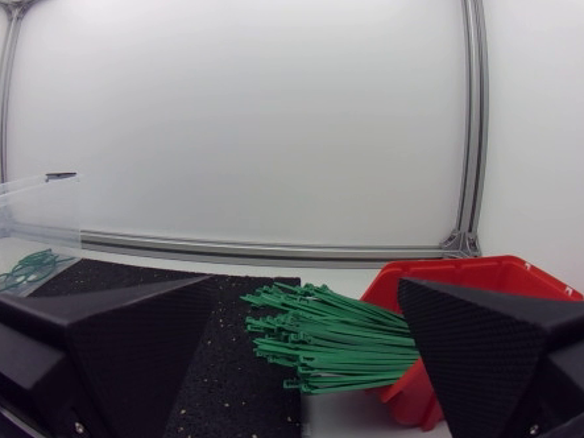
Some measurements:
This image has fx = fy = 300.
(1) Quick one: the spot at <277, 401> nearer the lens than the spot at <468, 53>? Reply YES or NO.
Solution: YES
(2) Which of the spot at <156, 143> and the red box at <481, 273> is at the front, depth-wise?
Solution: the red box at <481, 273>
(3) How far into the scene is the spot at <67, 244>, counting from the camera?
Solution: 19.0 in
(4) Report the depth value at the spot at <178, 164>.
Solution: 24.3 in
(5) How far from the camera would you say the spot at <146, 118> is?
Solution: 23.4 in
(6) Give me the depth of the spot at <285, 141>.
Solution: 23.5 in
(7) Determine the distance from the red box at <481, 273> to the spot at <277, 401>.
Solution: 11.0 in
